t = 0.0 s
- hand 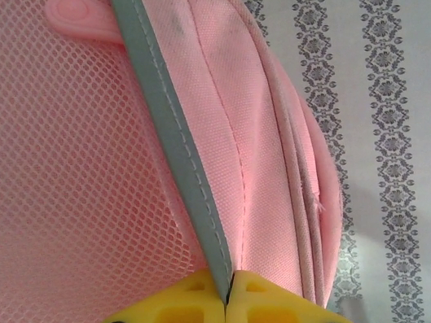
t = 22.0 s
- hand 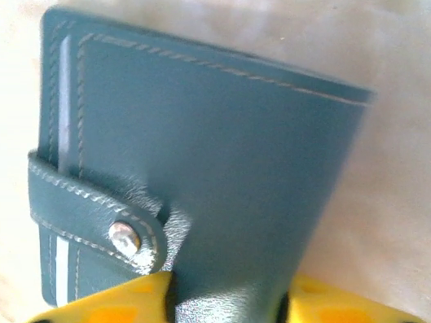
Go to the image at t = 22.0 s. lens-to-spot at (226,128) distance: 2.8 inches
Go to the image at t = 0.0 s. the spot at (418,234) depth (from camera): 27.6 inches
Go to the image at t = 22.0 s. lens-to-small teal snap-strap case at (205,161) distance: 3.0 inches
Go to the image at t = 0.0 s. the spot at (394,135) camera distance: 26.5 inches
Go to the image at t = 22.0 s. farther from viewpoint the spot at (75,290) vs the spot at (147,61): the spot at (75,290)
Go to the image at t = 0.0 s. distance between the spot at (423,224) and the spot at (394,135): 8.3 inches
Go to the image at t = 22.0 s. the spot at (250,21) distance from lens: 3.0 inches
